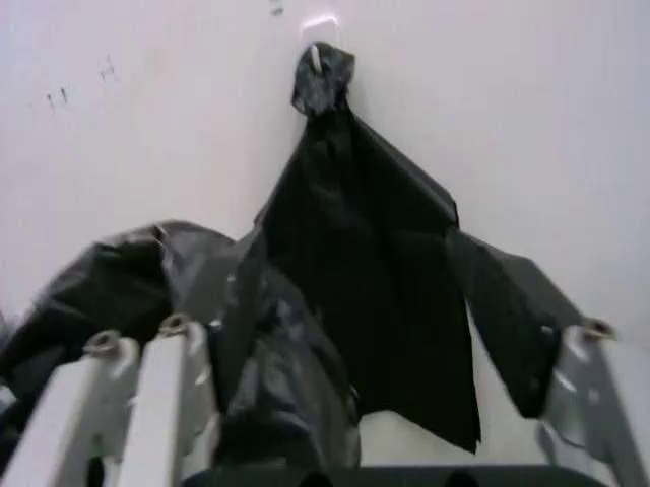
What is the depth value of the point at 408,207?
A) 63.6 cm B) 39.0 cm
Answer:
B)
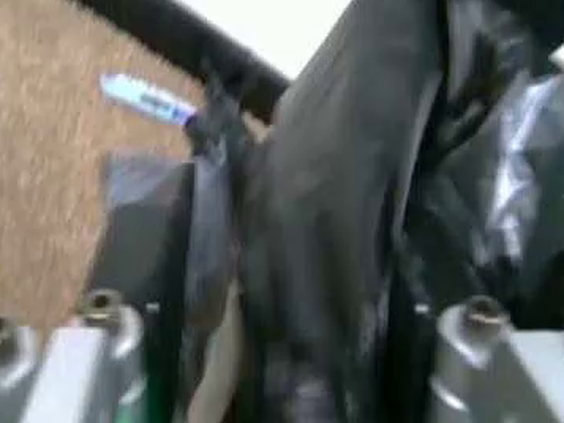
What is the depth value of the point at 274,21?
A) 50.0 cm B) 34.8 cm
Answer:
A)
